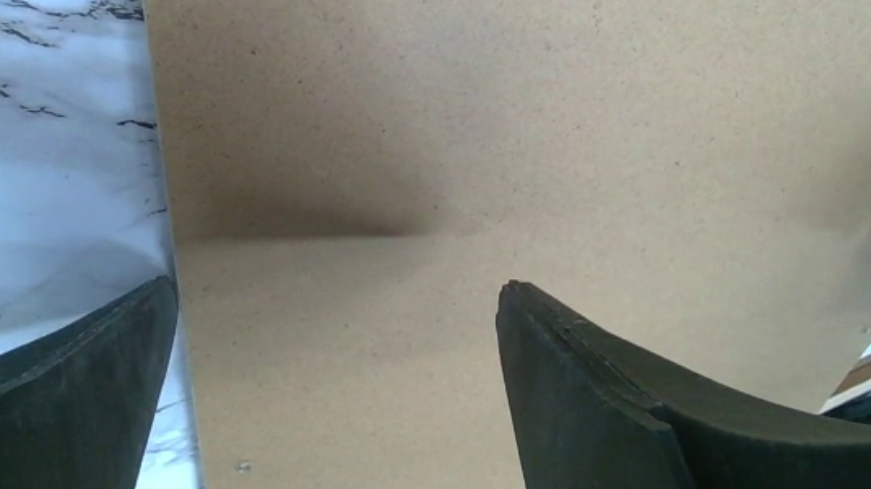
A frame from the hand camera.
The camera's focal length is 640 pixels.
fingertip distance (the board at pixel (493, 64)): 6 cm
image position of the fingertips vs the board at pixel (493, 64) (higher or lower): lower
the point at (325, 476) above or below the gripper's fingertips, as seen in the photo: below
